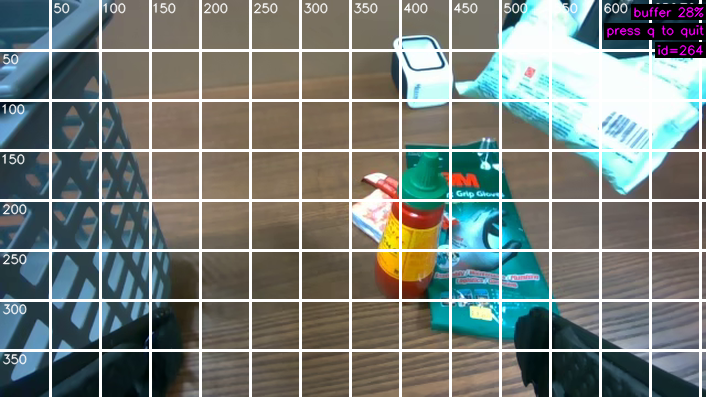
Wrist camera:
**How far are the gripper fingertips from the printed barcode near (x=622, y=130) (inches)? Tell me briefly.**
The gap between the jaw tips and the printed barcode near (x=622, y=130) is about 7.1 in.

